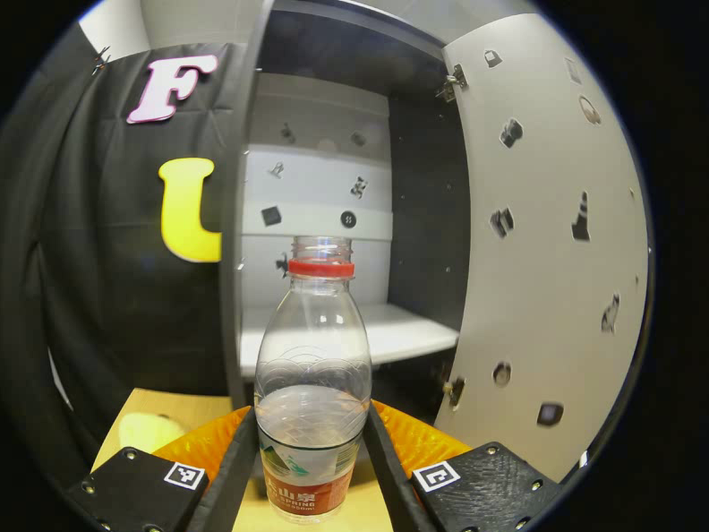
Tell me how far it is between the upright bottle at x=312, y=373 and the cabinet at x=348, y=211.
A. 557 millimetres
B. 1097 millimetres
A

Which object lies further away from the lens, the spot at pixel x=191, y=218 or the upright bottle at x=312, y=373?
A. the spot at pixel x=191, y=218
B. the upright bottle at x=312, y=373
A

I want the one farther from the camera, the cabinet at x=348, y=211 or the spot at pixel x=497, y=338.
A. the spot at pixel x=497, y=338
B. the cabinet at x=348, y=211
B

